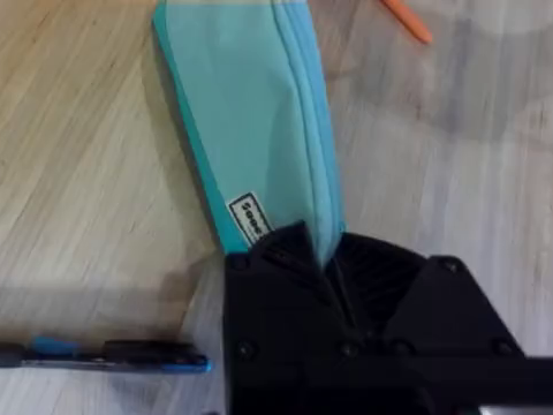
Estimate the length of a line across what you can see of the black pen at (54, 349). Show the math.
Physical size ≈ 1.3 cm
Edge pixels: (54, 368), (55, 340)
Size in pixels = √((55 − 54)² + (368 − 340)²) = 28 px
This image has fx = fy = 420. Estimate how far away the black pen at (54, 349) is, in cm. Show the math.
Depth = focal length × physical size / size in pixels = 420 × 1.3 / 28 = 19.5 cm
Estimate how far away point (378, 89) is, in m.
0.341
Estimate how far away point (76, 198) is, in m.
0.242
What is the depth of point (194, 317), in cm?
24.1
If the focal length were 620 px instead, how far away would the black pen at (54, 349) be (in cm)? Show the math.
Depth = focal length × physical size / size in pixels = 620 × 1.3 / 28 = 28.8 cm
